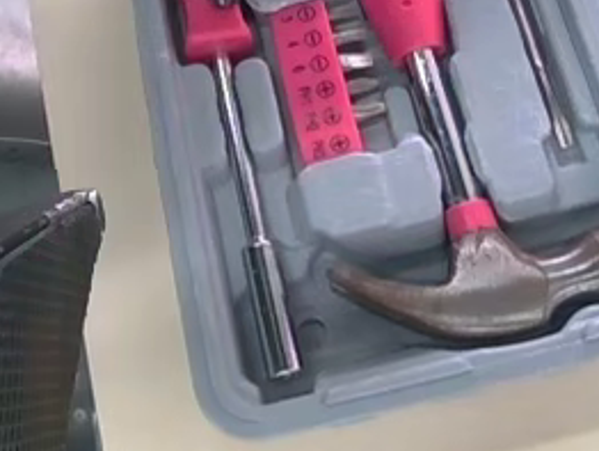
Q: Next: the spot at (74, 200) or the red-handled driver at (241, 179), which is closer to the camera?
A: The spot at (74, 200).
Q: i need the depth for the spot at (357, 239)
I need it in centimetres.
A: 22.5 cm.
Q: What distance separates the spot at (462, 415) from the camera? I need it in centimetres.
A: 22.2 cm.
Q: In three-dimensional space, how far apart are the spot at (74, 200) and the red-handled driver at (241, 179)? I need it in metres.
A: 0.138 m.
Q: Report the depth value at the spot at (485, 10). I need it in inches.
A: 9.3 in.
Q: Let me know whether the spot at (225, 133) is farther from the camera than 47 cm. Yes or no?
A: No.
